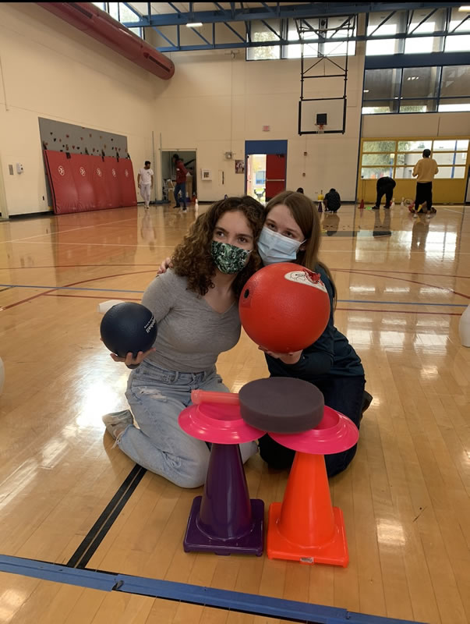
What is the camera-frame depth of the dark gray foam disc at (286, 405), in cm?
152.3
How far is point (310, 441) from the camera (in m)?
1.544
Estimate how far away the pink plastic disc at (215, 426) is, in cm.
159.6
